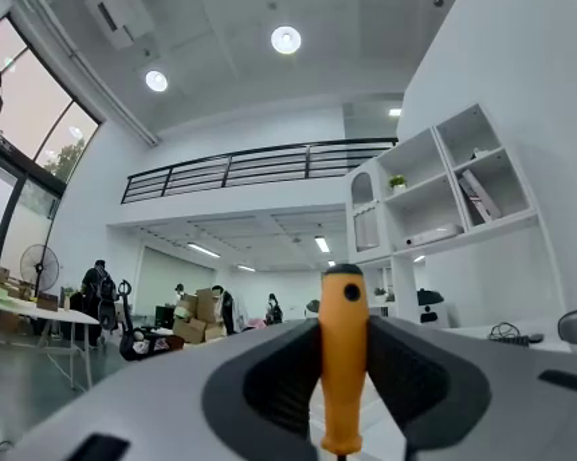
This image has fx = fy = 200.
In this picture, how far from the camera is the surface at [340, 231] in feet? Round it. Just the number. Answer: 13
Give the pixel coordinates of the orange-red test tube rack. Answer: not in view
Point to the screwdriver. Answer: [344, 355]
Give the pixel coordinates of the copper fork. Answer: no copper fork in view
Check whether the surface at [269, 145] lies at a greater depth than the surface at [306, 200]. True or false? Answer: true
